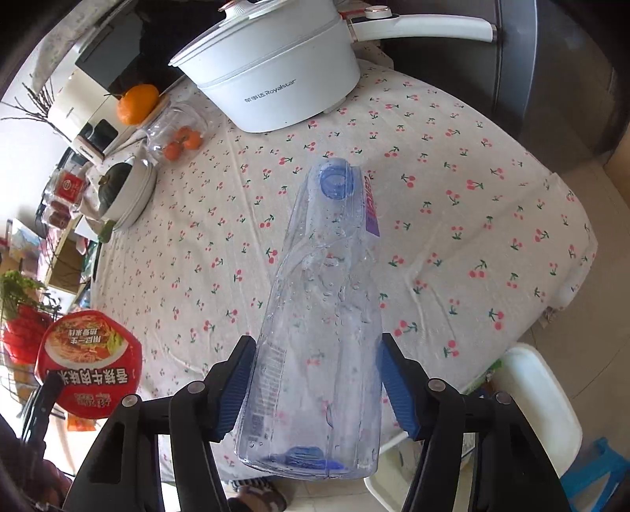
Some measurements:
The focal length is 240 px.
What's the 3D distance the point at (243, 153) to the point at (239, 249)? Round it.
Around 0.16 m.
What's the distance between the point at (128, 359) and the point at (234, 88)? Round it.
Around 0.31 m.
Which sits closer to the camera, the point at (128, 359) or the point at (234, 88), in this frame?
The point at (128, 359).
